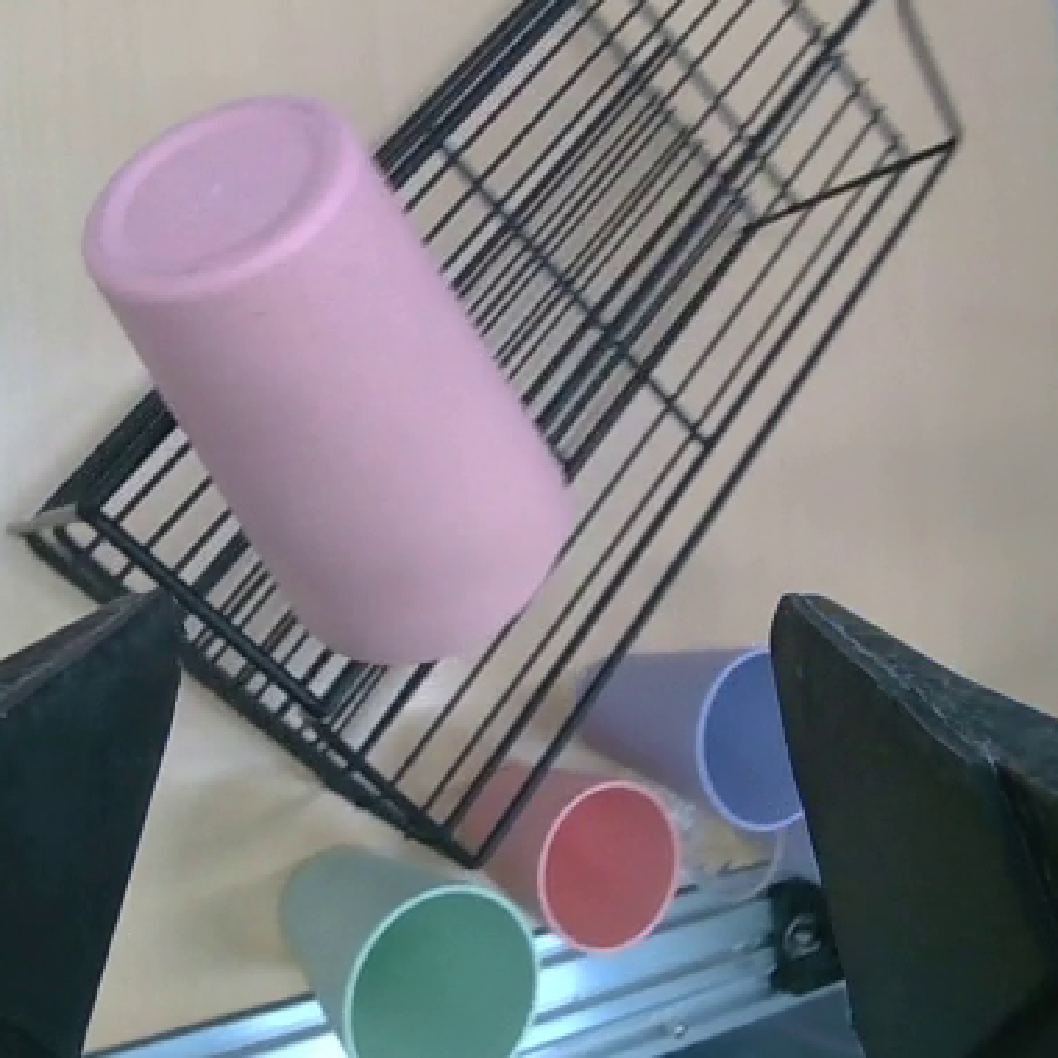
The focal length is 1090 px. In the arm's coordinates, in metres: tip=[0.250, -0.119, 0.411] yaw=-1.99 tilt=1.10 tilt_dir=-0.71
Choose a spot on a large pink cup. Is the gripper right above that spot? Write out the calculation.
Large pink cup: at (316, 354)
Where the gripper would land: (75, 631)
Error right in the picture ~ 0.002 m
Error up in the picture ~ 0.055 m
Picture right, in the arm's axes = (cos(yaw), sin(yaw)) = (cos(-1.99), sin(-1.99)) = (-0.407, -0.913)
Picture up, in the arm's axes = (-sin(yaw), cos(yaw)) = (0.913, -0.407)
Move = error right * picture right + error up * picture up = 0.002 * (-0.407, -0.913) + 0.055 * (0.913, -0.407) = (0.049, -0.024) m
Goal = tip + move = (0.250, -0.119) + (0.049, -0.024) = (0.299, -0.143) m
Distance to move = sqrt(0.049**2 + (-0.024)**2) = 0.055 m
Lined up (within 0.02 m)? 0.055 >= 0.02, so no
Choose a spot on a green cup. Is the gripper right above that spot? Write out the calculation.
Green cup: at (419, 964)
Where the gripper would land: (75, 631)
Error right in the picture ~ 0.147 m
Error up in the picture ~ -0.152 m
Picture right, in the arm's axes = (cos(yaw), sin(yaw)) = (cos(-1.99), sin(-1.99)) = (-0.407, -0.913)
Picture up, in the arm's axes = (-sin(yaw), cos(yaw)) = (0.913, -0.407)
Move = error right * picture right + error up * picture up = 0.147 * (-0.407, -0.913) + (-0.152) * (0.913, -0.407) = (-0.199, -0.072) m
Goal = tip + move = (0.250, -0.119) + (-0.199, -0.072) = (0.051, -0.191) m
Distance to move = sqrt((-0.199)**2 + (-0.072)**2) = 0.212 m
Lined up (within 0.02 m)? 0.212 >= 0.02, so no
